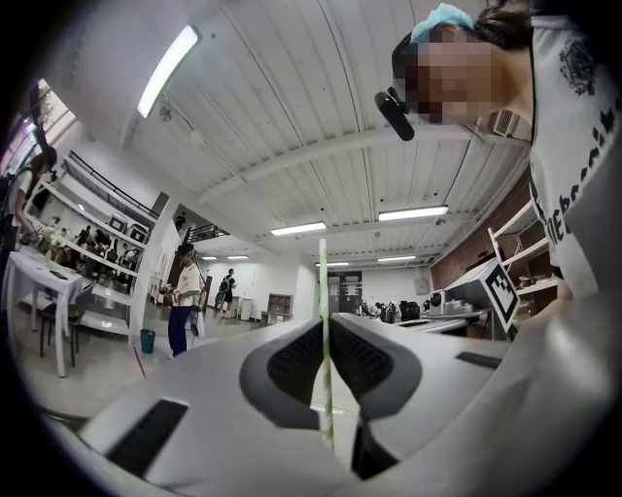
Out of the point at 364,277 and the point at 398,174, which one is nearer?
the point at 398,174

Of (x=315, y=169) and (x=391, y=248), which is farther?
(x=391, y=248)

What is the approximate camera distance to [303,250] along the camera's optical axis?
4071mm

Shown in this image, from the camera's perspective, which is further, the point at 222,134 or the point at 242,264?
the point at 242,264

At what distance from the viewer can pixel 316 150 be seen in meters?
1.379

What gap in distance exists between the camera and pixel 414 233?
3068 mm

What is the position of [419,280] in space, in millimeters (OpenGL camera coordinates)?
(3101, -1040, -3920)

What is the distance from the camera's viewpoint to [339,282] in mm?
4350

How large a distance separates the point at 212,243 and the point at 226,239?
62.4 cm

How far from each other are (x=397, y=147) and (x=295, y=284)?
11.106ft

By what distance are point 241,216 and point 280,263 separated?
1606 mm

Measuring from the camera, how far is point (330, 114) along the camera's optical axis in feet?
3.653

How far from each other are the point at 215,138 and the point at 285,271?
10.350ft

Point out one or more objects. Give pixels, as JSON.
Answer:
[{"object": "thin green-and-white straw", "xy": [323, 292]}]

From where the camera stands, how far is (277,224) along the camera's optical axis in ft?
9.853

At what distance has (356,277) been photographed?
430.1 cm

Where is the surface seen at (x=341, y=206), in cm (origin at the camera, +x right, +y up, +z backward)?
(40.2, 67.9, -242.1)

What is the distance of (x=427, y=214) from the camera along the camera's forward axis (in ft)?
6.104
